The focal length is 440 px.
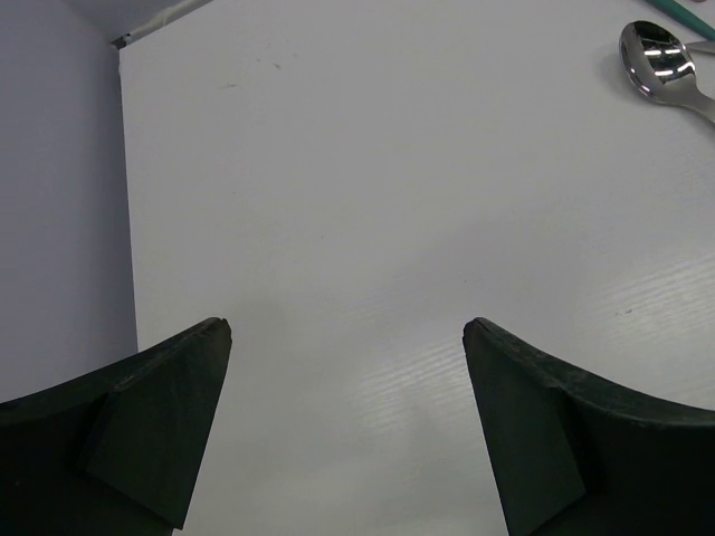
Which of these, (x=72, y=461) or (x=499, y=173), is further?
(x=499, y=173)

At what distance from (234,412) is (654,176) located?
1.107 feet

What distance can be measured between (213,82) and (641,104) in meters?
0.38

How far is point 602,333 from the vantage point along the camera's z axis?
0.27 m

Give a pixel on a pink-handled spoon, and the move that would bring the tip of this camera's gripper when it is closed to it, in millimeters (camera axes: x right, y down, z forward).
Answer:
(661, 61), offset (206, -157, 137)

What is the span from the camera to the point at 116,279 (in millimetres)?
416

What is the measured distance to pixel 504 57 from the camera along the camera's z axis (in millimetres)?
350

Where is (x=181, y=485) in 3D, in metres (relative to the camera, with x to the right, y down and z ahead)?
(-0.044, 0.052, 0.107)

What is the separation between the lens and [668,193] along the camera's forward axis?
0.28 m

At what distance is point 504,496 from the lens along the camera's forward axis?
11.2 centimetres

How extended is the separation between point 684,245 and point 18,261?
475mm

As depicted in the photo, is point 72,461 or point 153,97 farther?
point 153,97

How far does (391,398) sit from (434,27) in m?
0.32

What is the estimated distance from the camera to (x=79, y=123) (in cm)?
45.3

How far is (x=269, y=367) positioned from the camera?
1.076 ft

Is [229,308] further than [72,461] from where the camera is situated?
Yes

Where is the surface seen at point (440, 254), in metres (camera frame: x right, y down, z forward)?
(0.058, -0.015, 0.315)

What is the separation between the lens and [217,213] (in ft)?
1.27
